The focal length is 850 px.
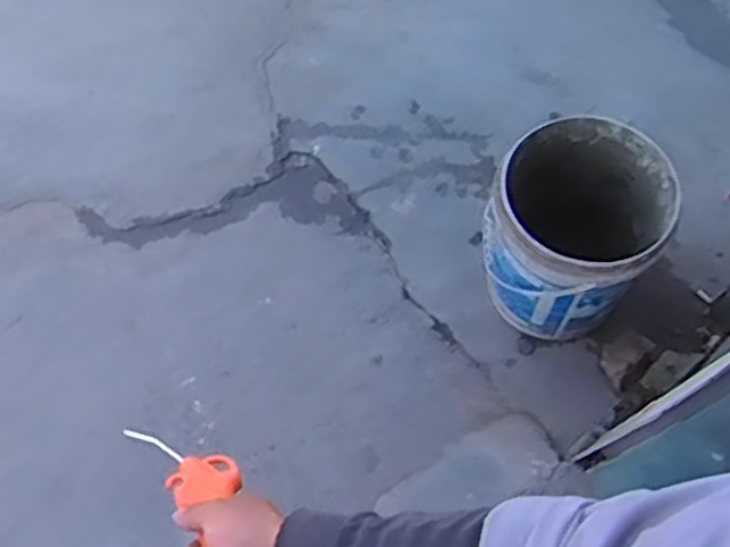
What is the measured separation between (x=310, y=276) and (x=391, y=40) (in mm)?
596

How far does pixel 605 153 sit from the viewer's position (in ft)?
4.89

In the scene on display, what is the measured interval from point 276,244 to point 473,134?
493 millimetres

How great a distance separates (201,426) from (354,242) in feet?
1.63

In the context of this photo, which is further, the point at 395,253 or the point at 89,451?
the point at 395,253

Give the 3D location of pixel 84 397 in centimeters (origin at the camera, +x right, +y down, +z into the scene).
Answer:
(-53.2, 23.6, 160.2)

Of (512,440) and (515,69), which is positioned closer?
(512,440)

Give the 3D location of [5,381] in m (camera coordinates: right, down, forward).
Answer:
(-0.682, 0.206, 1.599)

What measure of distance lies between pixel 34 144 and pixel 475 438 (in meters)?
1.10

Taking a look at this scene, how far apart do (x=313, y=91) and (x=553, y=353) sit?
0.78m

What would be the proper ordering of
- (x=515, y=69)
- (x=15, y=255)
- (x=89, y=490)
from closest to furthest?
(x=89, y=490) → (x=15, y=255) → (x=515, y=69)

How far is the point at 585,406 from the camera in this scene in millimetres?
1589

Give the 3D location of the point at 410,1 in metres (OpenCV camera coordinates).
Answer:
(0.108, -0.644, 2.007)

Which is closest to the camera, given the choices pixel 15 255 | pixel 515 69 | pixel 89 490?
pixel 89 490

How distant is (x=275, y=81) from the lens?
190.4 centimetres

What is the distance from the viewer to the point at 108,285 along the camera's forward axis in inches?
66.84

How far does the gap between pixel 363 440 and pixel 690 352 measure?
638 mm

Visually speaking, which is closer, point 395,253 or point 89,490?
point 89,490

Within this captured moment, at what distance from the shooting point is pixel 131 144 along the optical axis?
183.5cm

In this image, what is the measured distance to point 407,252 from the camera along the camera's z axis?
1759 millimetres

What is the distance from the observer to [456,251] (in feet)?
5.73

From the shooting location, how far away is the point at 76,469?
1557 millimetres

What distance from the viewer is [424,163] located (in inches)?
71.75
